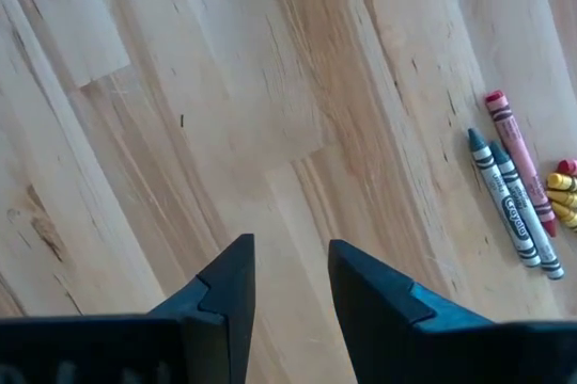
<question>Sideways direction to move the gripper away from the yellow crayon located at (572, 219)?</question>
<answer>left</answer>
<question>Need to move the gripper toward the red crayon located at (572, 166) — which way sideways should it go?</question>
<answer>right</answer>
